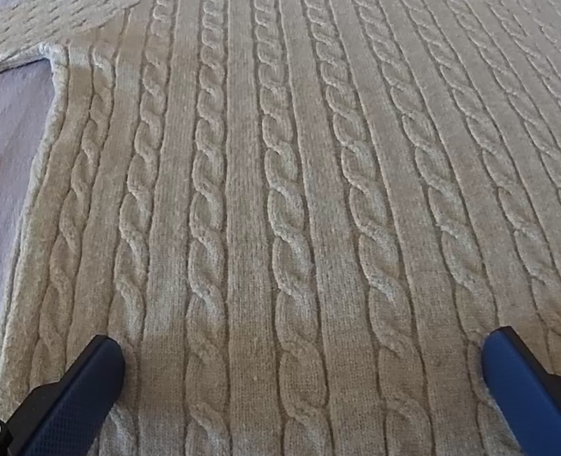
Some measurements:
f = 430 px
point <296, 85> observed depth: 174 millimeters
range point <529, 294> to point <8, 378>: 158 millimeters
measured distance point <548, 265> to point <273, 184>: 96 millimeters
camera range to point <548, 265>: 120 millimeters
